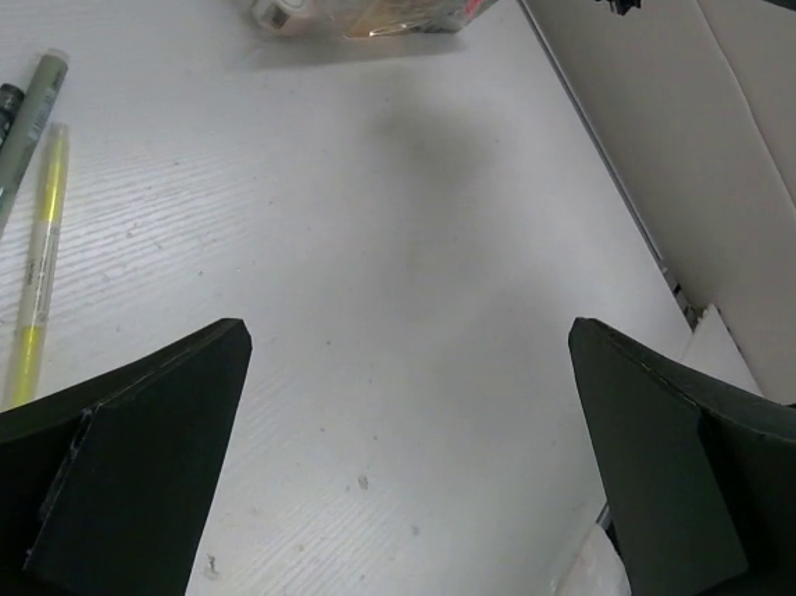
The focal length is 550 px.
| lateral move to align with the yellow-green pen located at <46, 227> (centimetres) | left by 16.8 |
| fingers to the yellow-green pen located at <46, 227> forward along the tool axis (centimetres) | 8.9 |
